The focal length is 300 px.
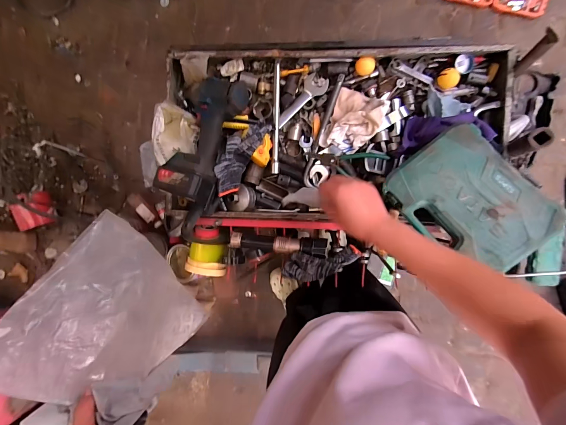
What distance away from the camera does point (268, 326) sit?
4.625 ft

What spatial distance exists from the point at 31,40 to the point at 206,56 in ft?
4.131

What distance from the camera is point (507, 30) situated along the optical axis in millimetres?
1150

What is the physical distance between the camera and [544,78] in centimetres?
115.6

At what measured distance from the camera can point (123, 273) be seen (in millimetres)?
461

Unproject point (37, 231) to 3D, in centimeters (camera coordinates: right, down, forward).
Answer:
(-118.2, 9.2, 146.1)

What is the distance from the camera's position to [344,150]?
629mm

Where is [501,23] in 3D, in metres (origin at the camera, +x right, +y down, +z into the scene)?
(0.827, -0.718, 1.153)

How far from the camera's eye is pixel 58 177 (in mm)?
1429

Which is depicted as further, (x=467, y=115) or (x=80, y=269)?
(x=467, y=115)

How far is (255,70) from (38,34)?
1.276 metres

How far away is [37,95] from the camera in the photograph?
135.8 centimetres

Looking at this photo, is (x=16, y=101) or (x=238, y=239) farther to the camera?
(x=16, y=101)

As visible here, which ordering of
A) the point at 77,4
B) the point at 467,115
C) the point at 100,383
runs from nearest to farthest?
the point at 100,383
the point at 467,115
the point at 77,4

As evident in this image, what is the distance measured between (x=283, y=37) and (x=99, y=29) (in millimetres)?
790

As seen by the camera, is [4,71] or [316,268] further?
[4,71]

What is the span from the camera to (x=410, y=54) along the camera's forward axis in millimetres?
586

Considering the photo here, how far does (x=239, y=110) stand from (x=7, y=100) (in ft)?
4.631

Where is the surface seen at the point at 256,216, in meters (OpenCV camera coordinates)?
(-0.057, 0.009, 0.644)

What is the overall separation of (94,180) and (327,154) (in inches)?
49.41

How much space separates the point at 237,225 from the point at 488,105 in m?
0.558

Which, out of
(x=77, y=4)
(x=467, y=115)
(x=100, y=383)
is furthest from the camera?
(x=77, y=4)

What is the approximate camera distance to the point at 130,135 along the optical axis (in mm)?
1389
